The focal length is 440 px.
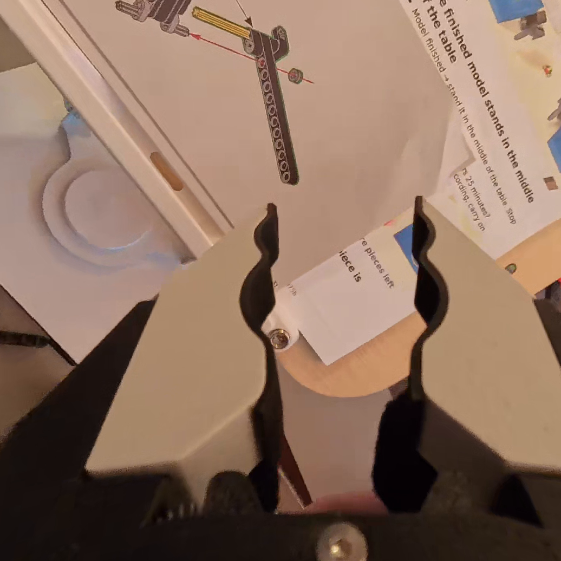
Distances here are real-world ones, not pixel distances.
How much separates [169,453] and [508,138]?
0.214 metres

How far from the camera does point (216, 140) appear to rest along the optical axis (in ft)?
0.653

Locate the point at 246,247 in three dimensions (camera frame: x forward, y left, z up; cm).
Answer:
(11.0, 0.7, 0.9)

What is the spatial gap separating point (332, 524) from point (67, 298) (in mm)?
321

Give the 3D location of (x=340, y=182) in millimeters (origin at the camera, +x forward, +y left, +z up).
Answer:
(209, -31, 49)

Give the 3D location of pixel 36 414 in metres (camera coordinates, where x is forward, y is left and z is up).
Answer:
(0.077, 0.037, -0.020)

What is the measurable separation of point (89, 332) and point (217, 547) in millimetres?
315

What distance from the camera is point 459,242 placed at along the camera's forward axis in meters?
0.105

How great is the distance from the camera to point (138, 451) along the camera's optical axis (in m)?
0.069

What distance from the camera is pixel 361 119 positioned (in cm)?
19.8

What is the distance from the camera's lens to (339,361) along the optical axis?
0.248m

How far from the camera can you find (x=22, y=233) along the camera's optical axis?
32.5 centimetres

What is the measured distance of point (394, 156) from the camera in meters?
0.205

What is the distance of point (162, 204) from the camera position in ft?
0.643

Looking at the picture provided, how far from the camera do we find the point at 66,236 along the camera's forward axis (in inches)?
13.23
